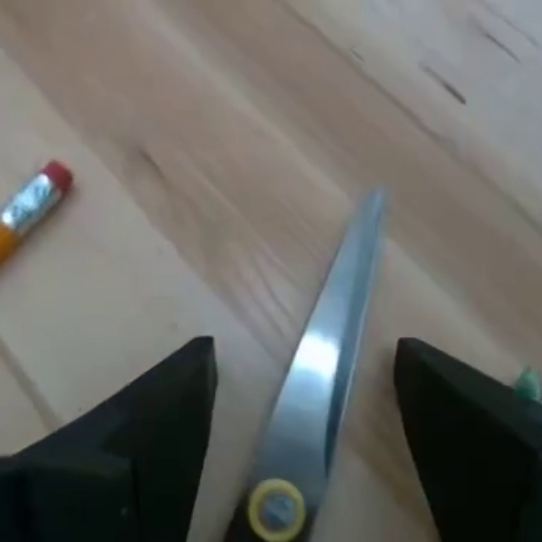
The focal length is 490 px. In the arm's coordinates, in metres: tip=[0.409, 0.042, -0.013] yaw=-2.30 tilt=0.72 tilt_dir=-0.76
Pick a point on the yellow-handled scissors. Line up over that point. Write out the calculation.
Yellow-handled scissors: at (313, 374)
Where the gripper would land: (302, 350)
Error right in the image ≈ 0.002 m
Error up in the image ≈ -0.005 m
Image right, in the arm's axes = (cos(yaw), sin(yaw)) = (cos(-2.30), sin(-2.30)) = (-0.666, -0.746)
Image up, in the arm's axes = (-sin(yaw), cos(yaw)) = (0.746, -0.666)
Move = error right × image right + error up × image up = 0.002 × (-0.666, -0.746) + (-0.005) × (0.746, -0.666) = (-0.005, 0.002) m
Goal = tip + move = (0.409, 0.042) + (-0.005, 0.002) = (0.404, 0.044) m
Distance to move = √((-0.005)² + 0.002²) = 0.005 m
Lined up before moving (within 0.02 m)? 0.005 < 0.02, so yes
